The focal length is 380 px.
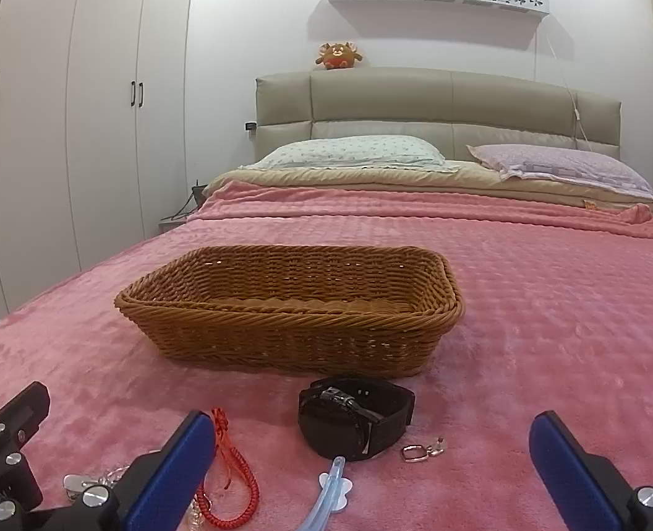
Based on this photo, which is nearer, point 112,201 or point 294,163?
point 294,163

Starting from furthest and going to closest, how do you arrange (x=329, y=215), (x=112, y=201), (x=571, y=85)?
(x=571, y=85), (x=112, y=201), (x=329, y=215)

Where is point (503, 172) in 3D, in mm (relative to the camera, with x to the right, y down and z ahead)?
(575, -325, 1146)

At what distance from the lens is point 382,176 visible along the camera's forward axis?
3.928ft

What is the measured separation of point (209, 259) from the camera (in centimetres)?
44.2

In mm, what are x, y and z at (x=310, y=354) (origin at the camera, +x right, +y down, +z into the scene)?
(-13, 64, 273)

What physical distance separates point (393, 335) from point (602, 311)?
1.001 ft

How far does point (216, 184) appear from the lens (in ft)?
4.172

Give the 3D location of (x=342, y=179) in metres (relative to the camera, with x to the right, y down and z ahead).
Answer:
(0.049, -0.280, 1.217)

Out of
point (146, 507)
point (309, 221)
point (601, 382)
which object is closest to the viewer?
point (146, 507)

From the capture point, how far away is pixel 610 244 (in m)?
0.738

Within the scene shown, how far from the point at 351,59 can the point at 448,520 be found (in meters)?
1.988

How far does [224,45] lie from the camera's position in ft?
6.135

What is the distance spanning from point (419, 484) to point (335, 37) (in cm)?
208.9

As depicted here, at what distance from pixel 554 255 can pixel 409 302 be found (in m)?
0.404

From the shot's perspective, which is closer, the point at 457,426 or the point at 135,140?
the point at 457,426

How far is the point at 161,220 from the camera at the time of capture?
187.7 centimetres

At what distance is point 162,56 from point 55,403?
201.7cm

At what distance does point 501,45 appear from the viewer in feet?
5.364

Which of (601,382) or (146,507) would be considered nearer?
(146,507)

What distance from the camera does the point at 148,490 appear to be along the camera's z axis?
0.065 meters

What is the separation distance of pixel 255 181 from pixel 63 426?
1104mm

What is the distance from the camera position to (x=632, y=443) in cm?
16.6
